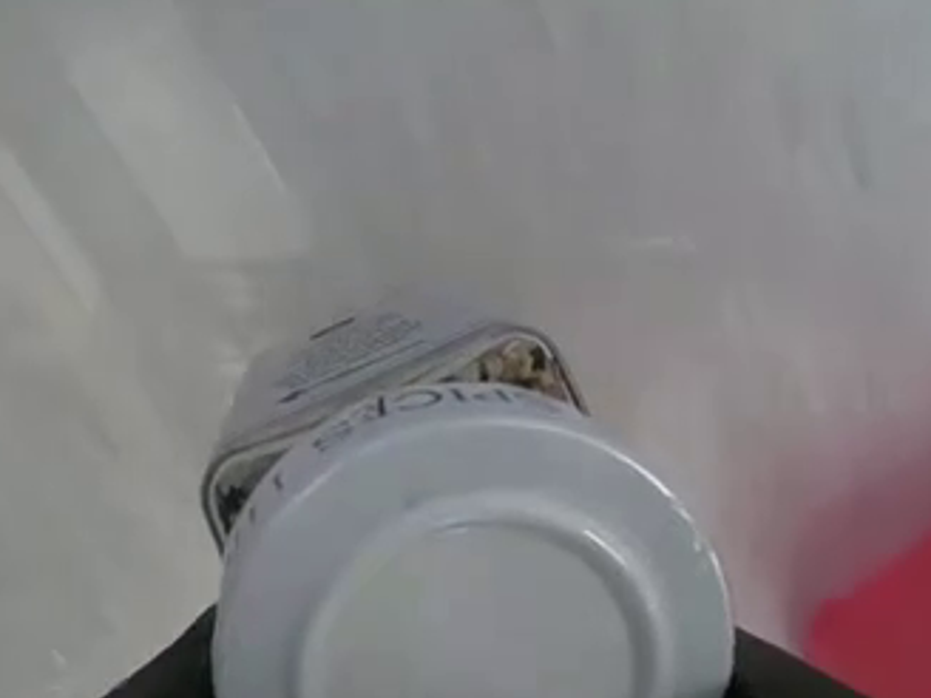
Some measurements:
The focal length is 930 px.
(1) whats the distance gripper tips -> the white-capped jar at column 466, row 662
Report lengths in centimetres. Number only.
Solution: 2.9
